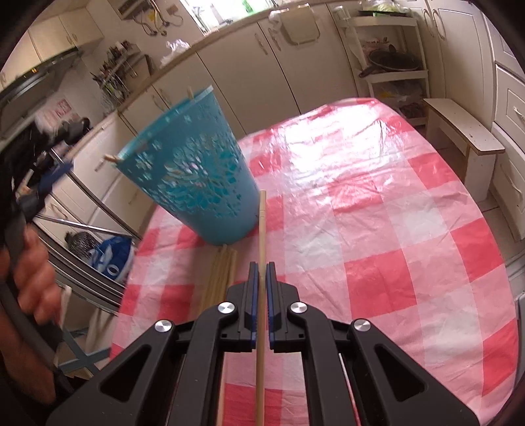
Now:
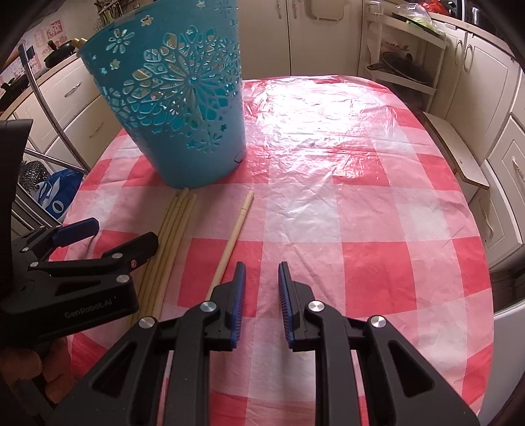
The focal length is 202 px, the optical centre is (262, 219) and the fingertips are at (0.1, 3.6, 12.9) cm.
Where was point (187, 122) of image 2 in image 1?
[210, 201]
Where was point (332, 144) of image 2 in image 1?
[331, 179]
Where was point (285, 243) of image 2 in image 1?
[301, 272]
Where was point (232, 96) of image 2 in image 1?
[237, 173]
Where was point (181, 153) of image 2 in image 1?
[213, 222]
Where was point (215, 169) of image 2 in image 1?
[242, 226]
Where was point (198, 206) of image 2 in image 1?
[235, 258]
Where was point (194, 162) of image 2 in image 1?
[225, 225]
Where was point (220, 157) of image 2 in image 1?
[243, 216]
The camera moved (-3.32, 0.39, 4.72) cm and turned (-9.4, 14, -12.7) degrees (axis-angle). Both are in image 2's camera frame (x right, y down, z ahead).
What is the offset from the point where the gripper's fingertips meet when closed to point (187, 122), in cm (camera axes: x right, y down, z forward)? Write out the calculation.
In image 1: (210, 201)
Lens distortion: too large to triangulate
Depth ≈ 11.7 cm
Right of the camera ≈ -5.0 cm
Down from the camera ≈ -6.5 cm
From the fingertips = (right, down, depth) − fingertips = (-5.0, -6.5, 11.7) − (0.1, 3.6, 12.9) = (-5.1, -10.1, -1.2) cm
If I closed now, would that point be between the fingertips? no
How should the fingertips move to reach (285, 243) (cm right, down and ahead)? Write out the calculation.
In image 1: (301, 272)
Lens distortion: small
Corrected for the turn = (301, 272) rotated by (9.4, -14, 12.7) degrees = (243, 239)
Parallax in x = 243 − 285 = -42 px
Pixels from centre = 243 − 262 = -19 px
Depth = (focal length × move right − pixels from centre × move ahead) ÷ parallax = (202 × (-3.32) − (-19) × 4.72) ÷ (-42) = (-670.64 − (-89.68)) ÷ (-42) = -580.96 ÷ (-42) = 13.8 cm
Right of the camera = (x − centre x) × depth ÷ focal length = (285 − 262) × 13.8 ÷ 202 = 1.6 cm
Down from the camera = (y − centre y) × depth ÷ focal length = (243 − 219) × 13.8 ÷ 202 = 1.6 cm
From the fingertips = (right, down, depth) − fingertips = (1.6, 1.6, 13.8) − (0.1, 3.6, 12.9) = (1.5, -2.0, 0.9) cm
If I closed now, would that point be between the fingertips? maybe
